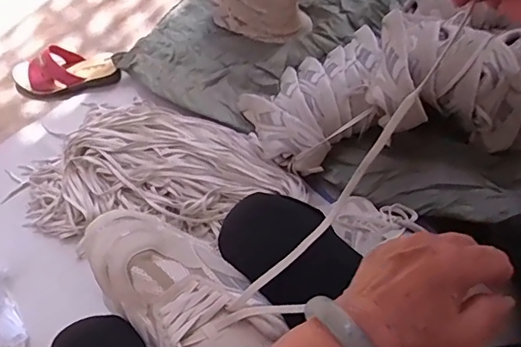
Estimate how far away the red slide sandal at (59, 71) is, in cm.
104.4
